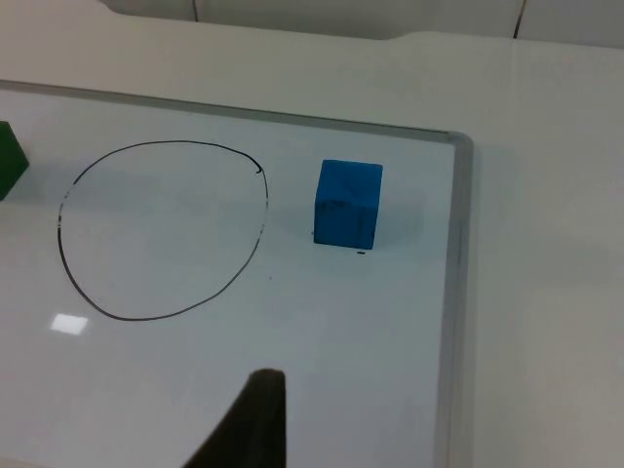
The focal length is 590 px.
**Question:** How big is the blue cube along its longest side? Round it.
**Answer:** I'd guess 7 cm.

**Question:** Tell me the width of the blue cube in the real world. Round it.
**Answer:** 5 cm wide.

